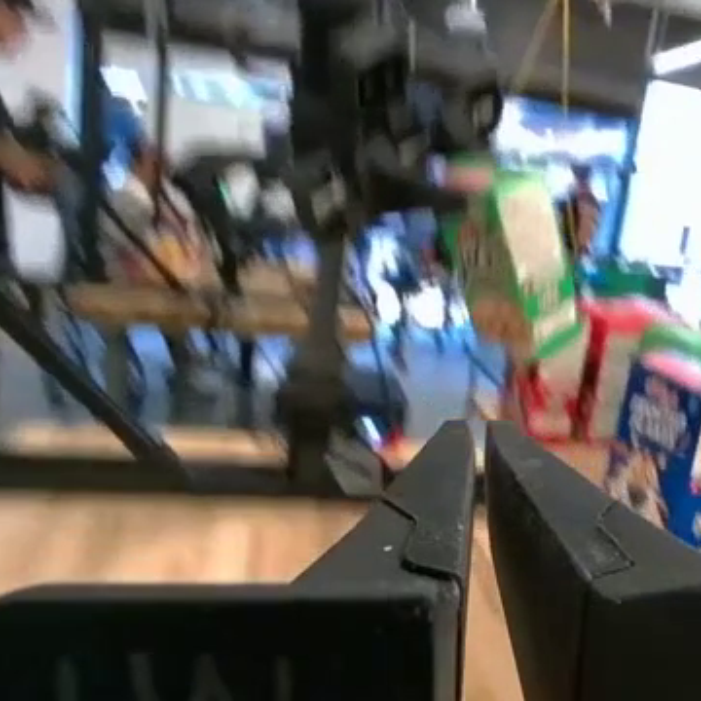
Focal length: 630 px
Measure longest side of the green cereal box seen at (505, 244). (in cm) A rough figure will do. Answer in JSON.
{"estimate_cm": 12}
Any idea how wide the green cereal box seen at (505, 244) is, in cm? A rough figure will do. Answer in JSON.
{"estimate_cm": 7}
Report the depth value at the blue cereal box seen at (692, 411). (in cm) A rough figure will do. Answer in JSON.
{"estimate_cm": 33}
